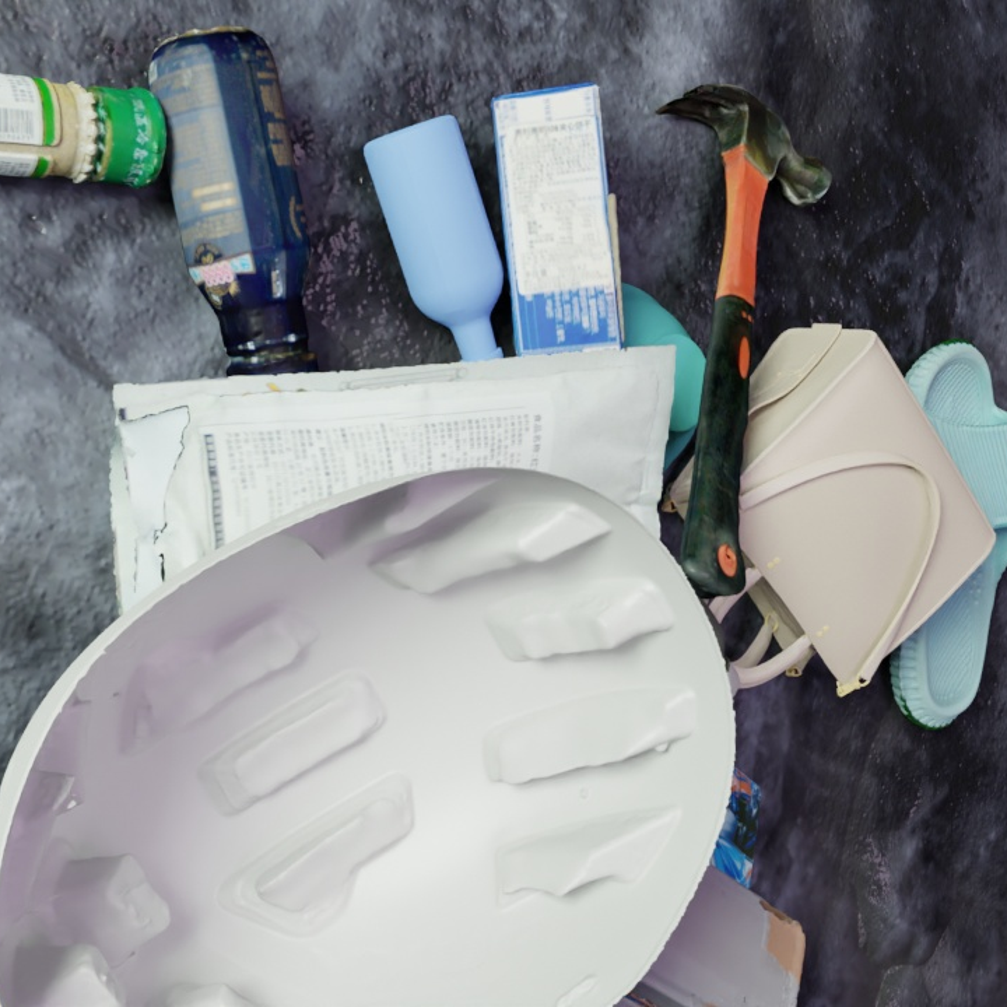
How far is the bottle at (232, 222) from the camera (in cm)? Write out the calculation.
Edge pixels: (203, 30), (274, 373)
Physical size ~ 15.4 cm
Size in the image = sqrt((274 - 203)**2 + (373 - 30)**2) = 350 px
Focal length ~ 1280 px
Distance = focal length * physical size / size in the image = 1280 * 15.4 / 350 = 56.3 cm
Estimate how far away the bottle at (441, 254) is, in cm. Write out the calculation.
Edge pixels: (407, 126), (483, 360)
Physical size ~ 12.2 cm
Size in the image = sqrt((483 - 407)**2 + (360 - 126)**2) = 246 px
Distance = focal length * physical size / size in the image = 1280 * 12.2 / 246 = 63.5 cm
